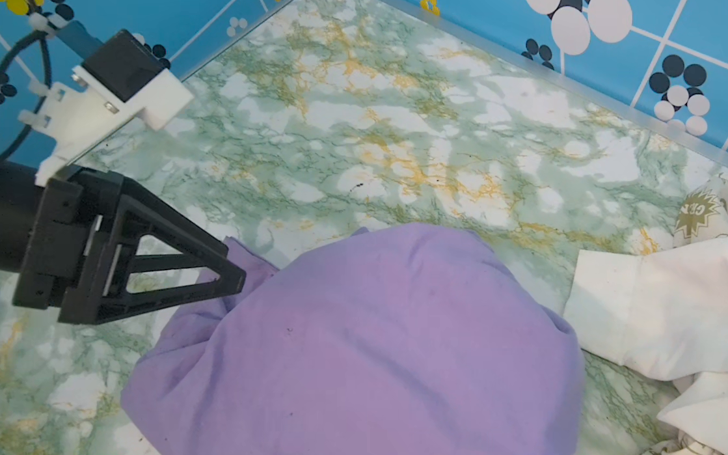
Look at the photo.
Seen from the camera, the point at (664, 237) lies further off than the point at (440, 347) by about 6.9 centimetres.
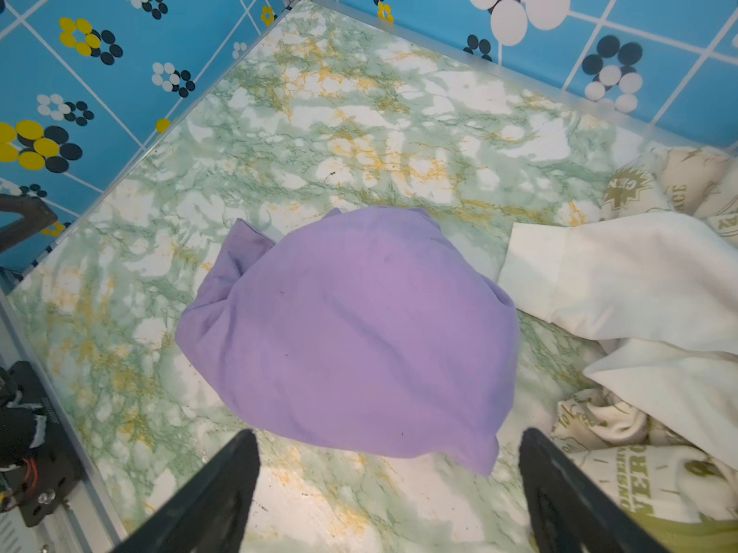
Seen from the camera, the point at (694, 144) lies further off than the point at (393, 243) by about 6.5 centimetres.
